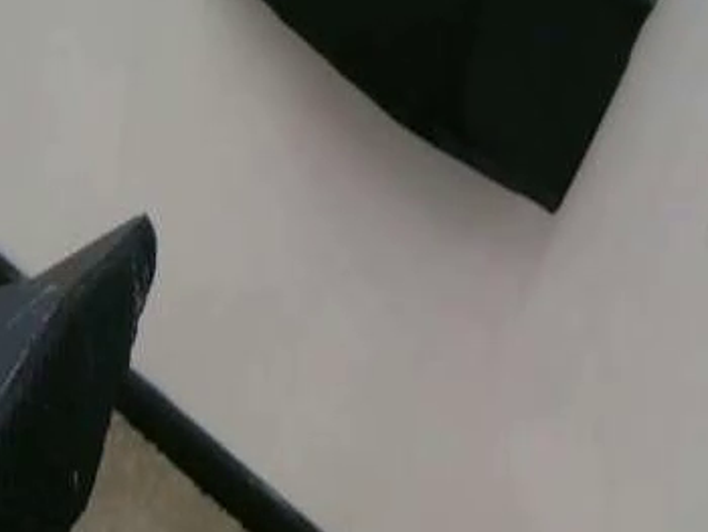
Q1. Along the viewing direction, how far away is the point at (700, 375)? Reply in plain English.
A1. Approximately 45.2 cm.

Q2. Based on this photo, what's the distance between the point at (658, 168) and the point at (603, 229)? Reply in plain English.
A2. roughly 4.8 cm

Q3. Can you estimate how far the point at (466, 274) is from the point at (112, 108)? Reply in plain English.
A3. Somewhere around 33.4 cm.

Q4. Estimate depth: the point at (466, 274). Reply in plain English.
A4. The camera is 50.2 cm from the point at (466, 274).

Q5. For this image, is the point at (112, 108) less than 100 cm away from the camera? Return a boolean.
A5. True

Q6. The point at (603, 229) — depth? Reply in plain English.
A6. Roughly 44.7 cm.

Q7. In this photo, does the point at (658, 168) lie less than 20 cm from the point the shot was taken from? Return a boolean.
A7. False

